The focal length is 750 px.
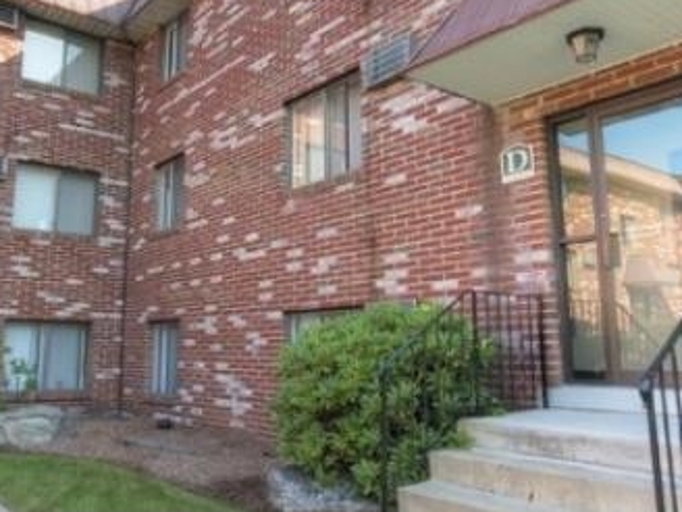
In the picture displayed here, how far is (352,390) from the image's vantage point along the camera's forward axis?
5386 millimetres

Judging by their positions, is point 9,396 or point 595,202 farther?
point 9,396

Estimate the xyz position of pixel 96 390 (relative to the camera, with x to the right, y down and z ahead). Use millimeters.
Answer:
(-3808, 2099, 11389)

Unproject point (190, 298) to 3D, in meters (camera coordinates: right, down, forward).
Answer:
(-2.09, 0.59, 10.23)

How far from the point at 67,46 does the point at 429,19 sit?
7.21m

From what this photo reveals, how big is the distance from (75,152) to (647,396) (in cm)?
1006

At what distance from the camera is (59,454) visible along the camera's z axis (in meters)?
7.41

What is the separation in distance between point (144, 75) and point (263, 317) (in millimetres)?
5764

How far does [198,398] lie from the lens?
969 centimetres

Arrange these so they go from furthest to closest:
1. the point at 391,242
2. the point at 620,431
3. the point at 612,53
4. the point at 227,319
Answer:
the point at 227,319 > the point at 391,242 > the point at 612,53 > the point at 620,431

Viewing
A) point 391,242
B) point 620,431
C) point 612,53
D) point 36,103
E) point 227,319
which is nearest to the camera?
point 620,431

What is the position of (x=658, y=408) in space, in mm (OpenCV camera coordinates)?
(1983, 966, 5197)

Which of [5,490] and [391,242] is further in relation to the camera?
[391,242]

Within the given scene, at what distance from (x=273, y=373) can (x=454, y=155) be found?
131 inches

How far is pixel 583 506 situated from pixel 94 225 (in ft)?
30.7

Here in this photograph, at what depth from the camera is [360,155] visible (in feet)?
26.5

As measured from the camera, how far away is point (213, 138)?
10.3 metres

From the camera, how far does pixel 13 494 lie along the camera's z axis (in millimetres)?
5881

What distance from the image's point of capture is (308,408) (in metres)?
5.57

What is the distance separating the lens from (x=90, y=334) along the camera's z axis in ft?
37.7

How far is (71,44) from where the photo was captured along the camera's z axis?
1204 centimetres

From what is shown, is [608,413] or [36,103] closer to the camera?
[608,413]

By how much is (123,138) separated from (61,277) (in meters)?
2.68
